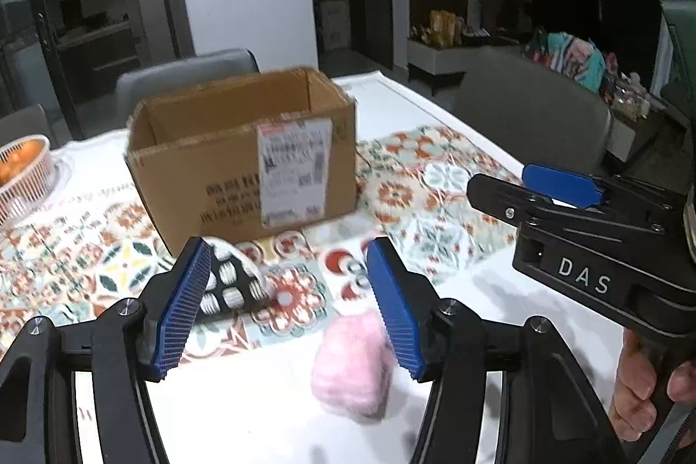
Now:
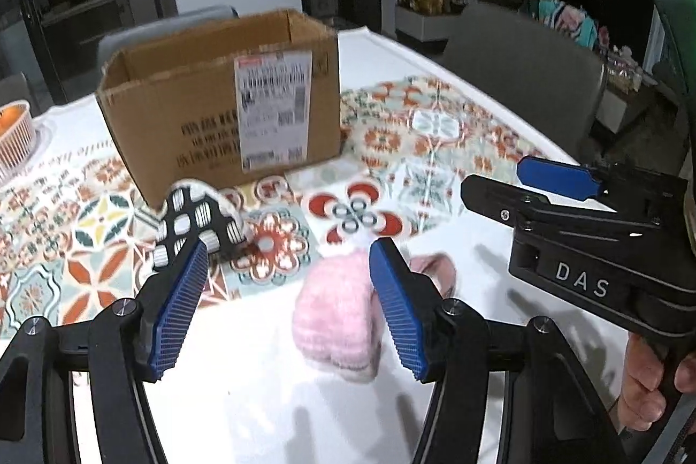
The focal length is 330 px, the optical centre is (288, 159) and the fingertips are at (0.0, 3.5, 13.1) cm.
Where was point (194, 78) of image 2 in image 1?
[220, 146]
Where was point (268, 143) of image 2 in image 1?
[288, 203]
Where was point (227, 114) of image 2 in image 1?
[250, 177]
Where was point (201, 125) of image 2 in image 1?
[225, 186]
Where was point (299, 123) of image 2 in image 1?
[318, 184]
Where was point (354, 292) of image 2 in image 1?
[367, 345]
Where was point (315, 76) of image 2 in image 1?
[333, 142]
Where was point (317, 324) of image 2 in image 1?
[332, 373]
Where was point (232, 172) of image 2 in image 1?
[253, 228]
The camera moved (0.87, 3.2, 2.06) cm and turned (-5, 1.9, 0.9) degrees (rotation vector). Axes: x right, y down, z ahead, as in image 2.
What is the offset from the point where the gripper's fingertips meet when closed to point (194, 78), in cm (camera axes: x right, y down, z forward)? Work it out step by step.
In image 1: (220, 146)
Lens distortion: too large to triangulate
Depth by eye ≈ 27.2 cm
Right of the camera ≈ -8.1 cm
Down from the camera ≈ -7.0 cm
From the fingertips = (right, down, depth) − fingertips = (-8.1, -7.0, 27.2) − (0.0, 3.5, 13.1) = (-8.1, -10.5, 14.1) cm
Between the fingers? no
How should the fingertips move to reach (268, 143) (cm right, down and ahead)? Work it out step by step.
In image 1: (288, 203)
Lens distortion: small
With the camera's turn undone = (288, 203) rotated by (5, -1.9, -0.9) degrees = (278, 174)
Shift in y = 174 − 143 = 31 px
Pixels from centre = 174 − 159 = 15 px
Depth = (focal length × move down − pixels from centre × move ahead) ÷ shift = (330 × 3.2 − 15 × 2.06) ÷ 31 = (1056 − 30.9) ÷ 31 = 1025.1 ÷ 31 = 33.1 cm
Right of the camera = (x − centre x) × depth ÷ focal length = (268 − 288) × 33.1 ÷ 330 = -2.0 cm
Down from the camera = (y − centre y) × depth ÷ focal length = (143 − 159) × 33.1 ÷ 330 = -1.6 cm
From the fingertips = (right, down, depth) − fingertips = (-2.0, -1.6, 33.1) − (0.0, 3.5, 13.1) = (-2.0, -5.1, 20.0) cm
Between the fingers? no
